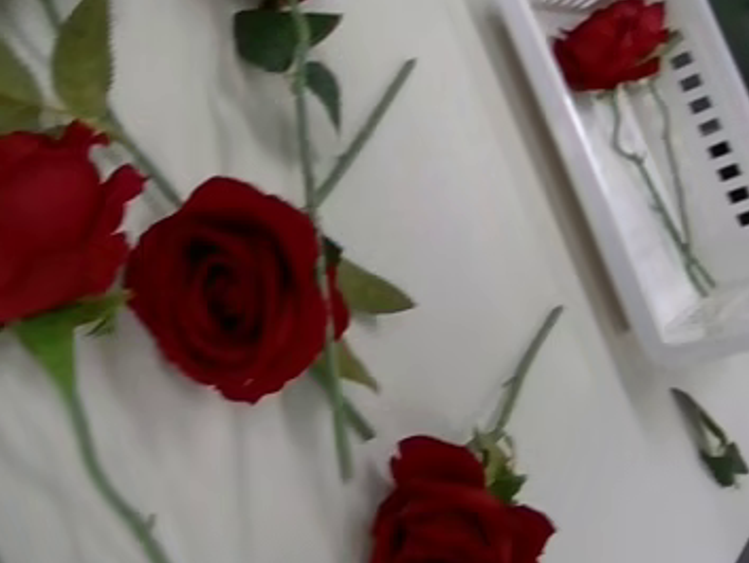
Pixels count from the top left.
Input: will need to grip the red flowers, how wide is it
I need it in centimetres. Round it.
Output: Approx. 8 cm
